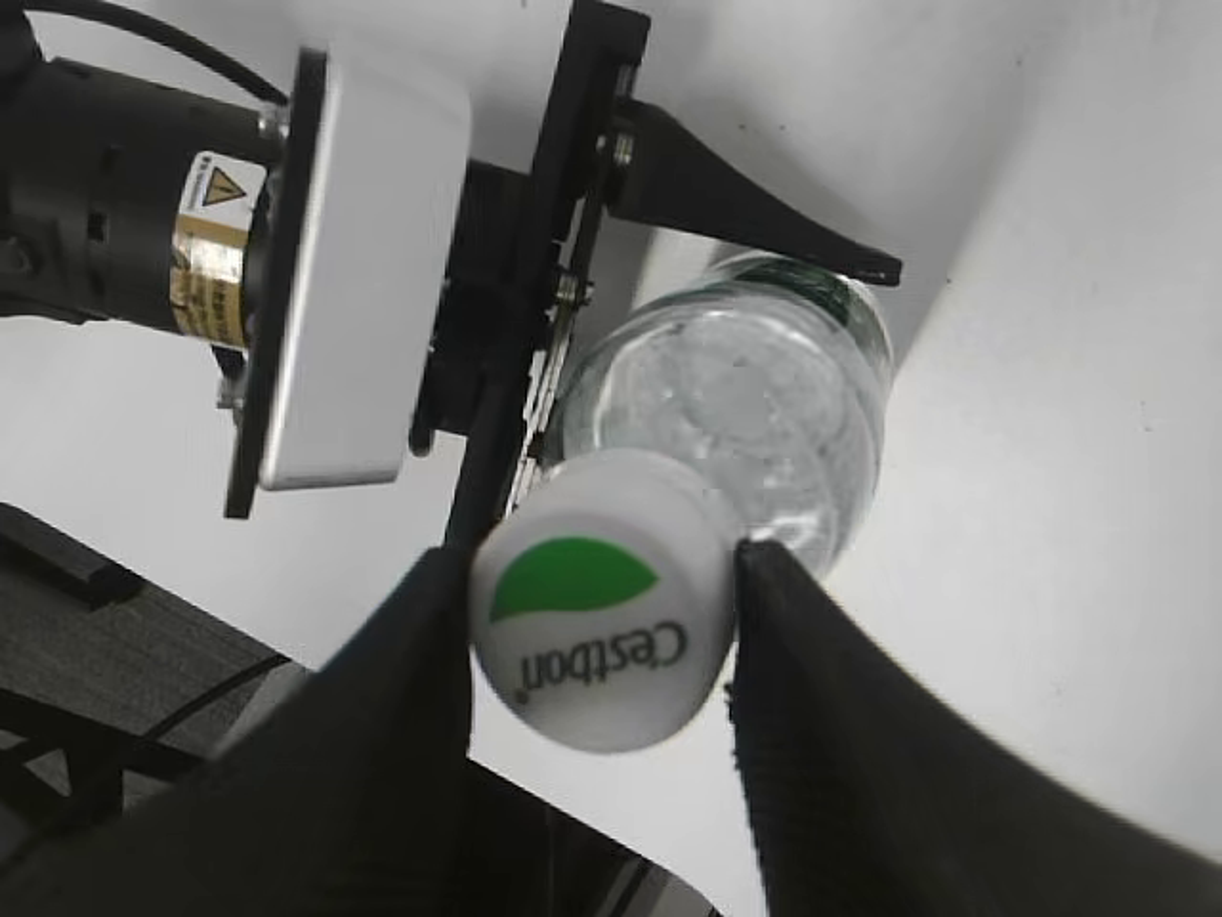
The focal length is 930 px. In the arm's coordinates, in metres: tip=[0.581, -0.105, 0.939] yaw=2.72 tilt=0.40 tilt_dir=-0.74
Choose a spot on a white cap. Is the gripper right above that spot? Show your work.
White cap: at (602, 619)
Spot straight below the gripper: (606, 620)
Gap right in the image ≈ 0.004 m
Gap up in the image ≈ 0.007 m
Image right, in the arm's axes = (cos(yaw), sin(yaw)) = (cos(2.72), sin(2.72)) = (-0.912, 0.409)
Image up, in the arm's axes = (-sin(yaw), cos(yaw)) = (-0.409, -0.912)
Move = gap right × image right + gap up × image up = 0.004 × (-0.912, 0.409) + 0.007 × (-0.409, -0.912) = (-0.007, -0.005) m
Target = tip + move = (0.581, -0.105) + (-0.007, -0.005) = (0.574, -0.110) m
Length of the move = √((-0.007)² + (-0.005)²) = 0.009 m
Lined up (within 0.02 m)? 0.009 < 0.02, so yes
